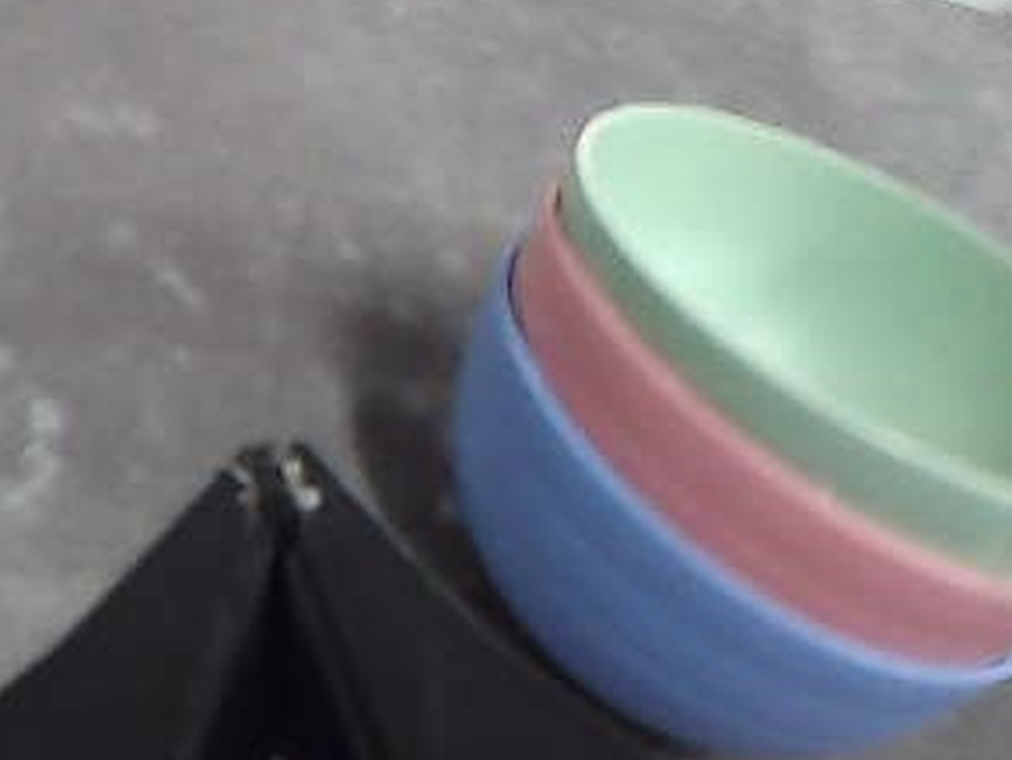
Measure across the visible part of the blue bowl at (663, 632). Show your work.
Actual span ≈ 11.9 cm
Opposite edges: (457, 406), (904, 731)
Span in the image = √((904 − 457)² + (731 − 406)²) = 553 px
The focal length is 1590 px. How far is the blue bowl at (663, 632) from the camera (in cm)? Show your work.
Depth = focal length × actual span / span in the image = 1590 × 11.9 / 553 = 34.2 cm
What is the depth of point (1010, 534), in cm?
30.3
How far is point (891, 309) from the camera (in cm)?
43.1
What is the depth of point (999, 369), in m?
0.411
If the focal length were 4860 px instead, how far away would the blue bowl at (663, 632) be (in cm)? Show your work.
Depth = focal length × actual span / span in the image = 4860 × 11.9 / 553 = 104.6 cm
